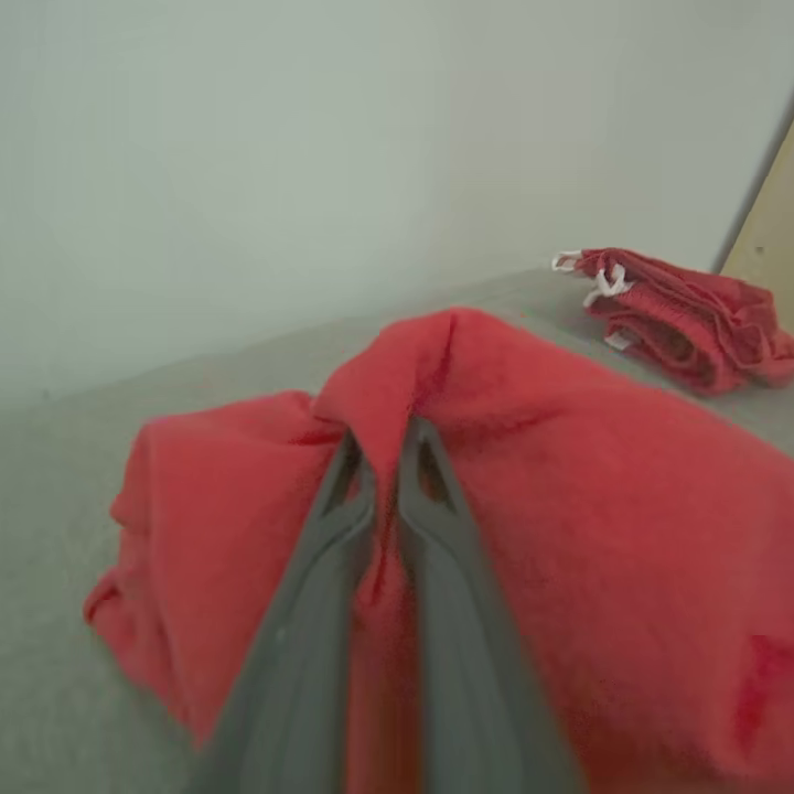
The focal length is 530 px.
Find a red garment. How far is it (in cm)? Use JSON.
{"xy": [695, 315], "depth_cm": 35.4}
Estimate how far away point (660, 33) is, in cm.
67.9
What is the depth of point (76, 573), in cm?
18.5
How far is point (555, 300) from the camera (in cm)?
46.7
